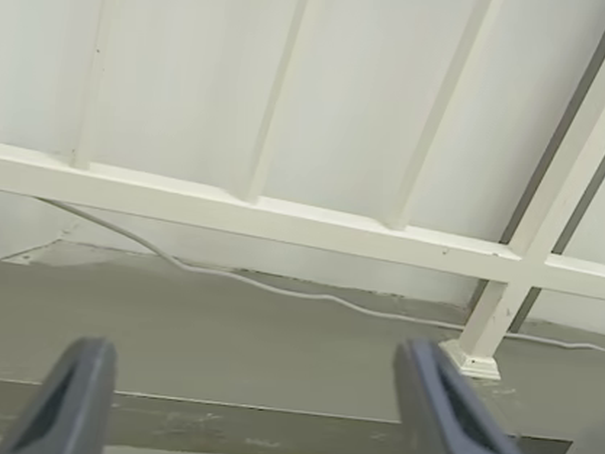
the spot at (x=254, y=68) distance from viewpoint	95.2cm
camera depth of the spot at (x=380, y=238)	82.3cm
the spot at (x=453, y=240) z-depth	87.1cm
Distance (the spot at (x=279, y=415), the spot at (x=343, y=60))	48.9cm
depth to the spot at (x=501, y=155)	105.5cm
the spot at (x=395, y=242) distance from viewpoint	83.1cm
dist the spot at (x=380, y=238) to the spot at (x=453, y=240)	10.2cm
